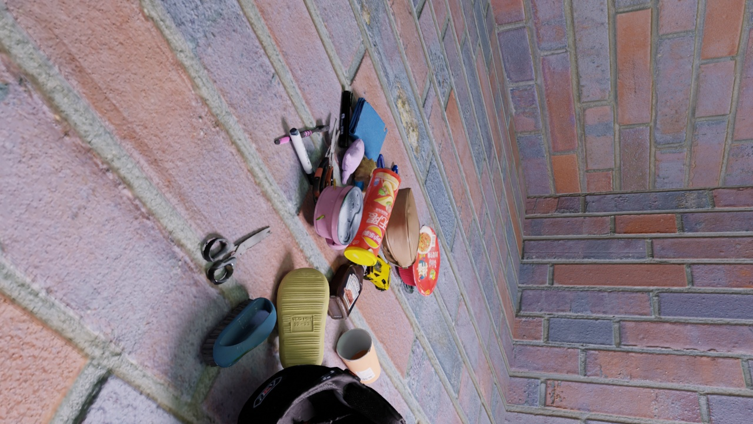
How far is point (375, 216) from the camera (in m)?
1.141
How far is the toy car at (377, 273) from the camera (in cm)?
131.5
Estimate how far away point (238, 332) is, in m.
0.784
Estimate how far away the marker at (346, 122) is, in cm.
119.8
